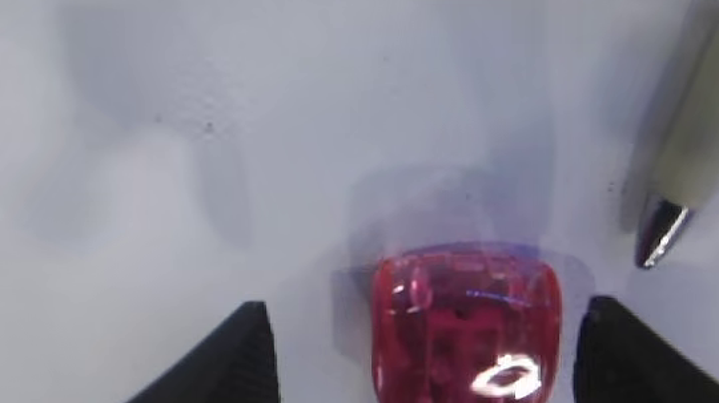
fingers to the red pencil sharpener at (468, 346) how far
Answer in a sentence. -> From the fingertips, the distance to the red pencil sharpener at (468, 346) comes to 12 millimetres.
